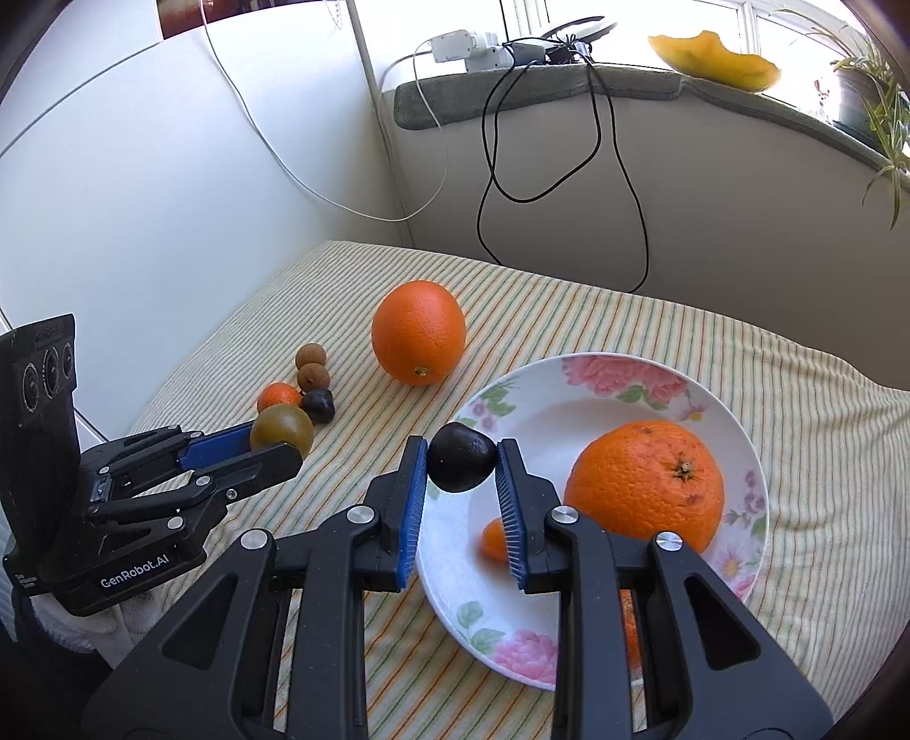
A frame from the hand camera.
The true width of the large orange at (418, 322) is 0.061 m.
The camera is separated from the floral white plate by 0.192 m.
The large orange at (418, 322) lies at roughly 0.210 m from the camera.
